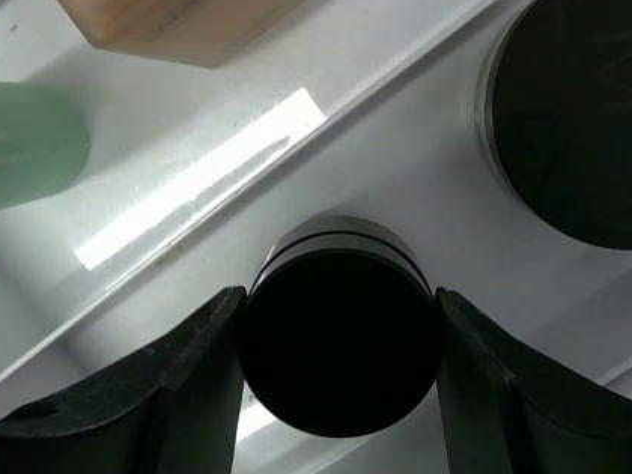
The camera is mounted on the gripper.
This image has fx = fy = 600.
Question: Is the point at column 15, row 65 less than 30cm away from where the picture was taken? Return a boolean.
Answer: true

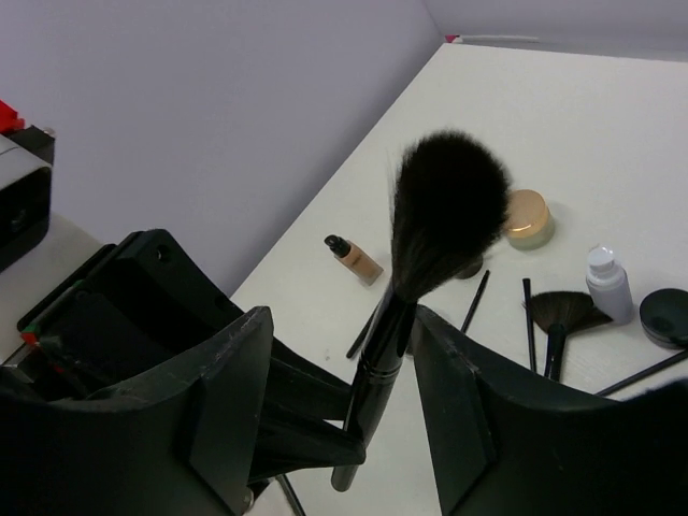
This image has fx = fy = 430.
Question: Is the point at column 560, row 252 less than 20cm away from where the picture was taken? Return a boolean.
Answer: false

